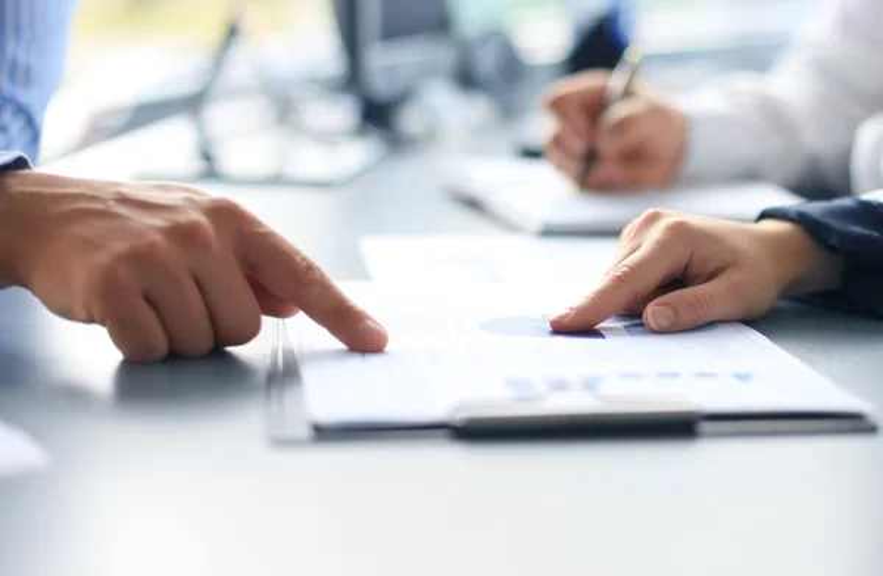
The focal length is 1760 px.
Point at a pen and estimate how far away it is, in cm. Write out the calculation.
Pixel: (614, 96)
Edges: (577, 184), (635, 47)
Size in the image = √((635 − 577)² + (184 − 47)²) = 149 px
Physical size ≈ 10.0 cm
Distance from the camera = focal length × physical size ÷ size in the image = 1760 × 10.0 ÷ 149 = 118.1 cm
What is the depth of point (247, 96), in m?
1.437
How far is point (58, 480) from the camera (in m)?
0.641
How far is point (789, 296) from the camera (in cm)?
85.0
